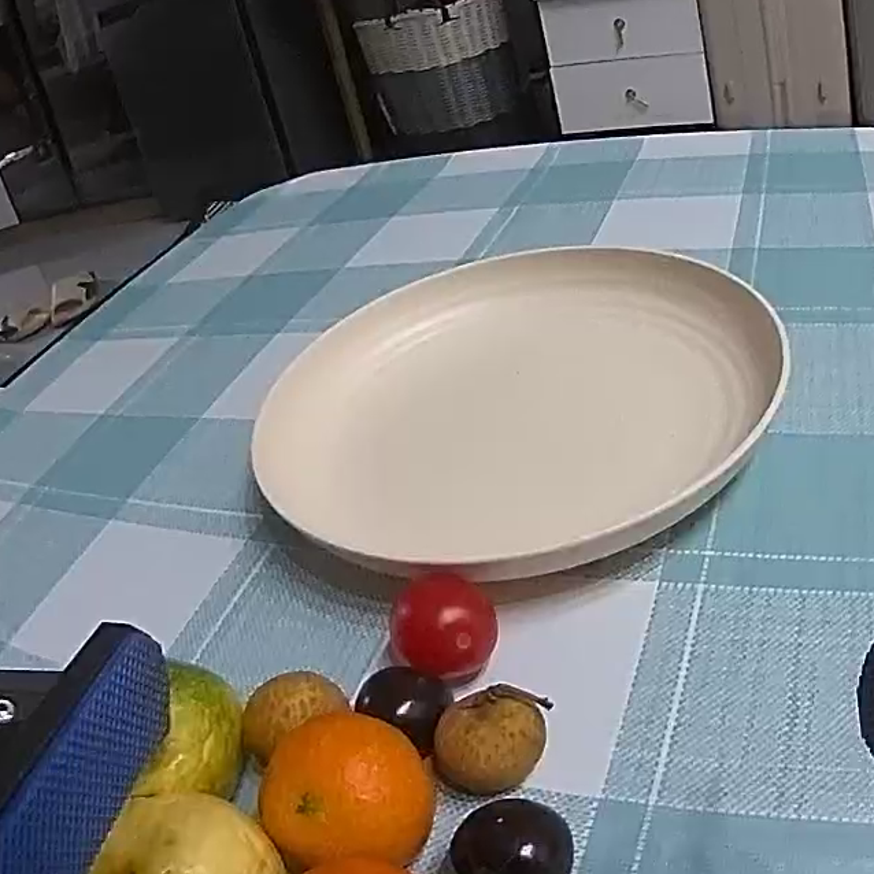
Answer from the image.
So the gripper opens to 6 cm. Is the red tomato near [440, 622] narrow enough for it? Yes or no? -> yes
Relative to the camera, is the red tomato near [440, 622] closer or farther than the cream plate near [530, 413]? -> closer
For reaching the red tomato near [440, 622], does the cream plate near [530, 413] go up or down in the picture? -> down
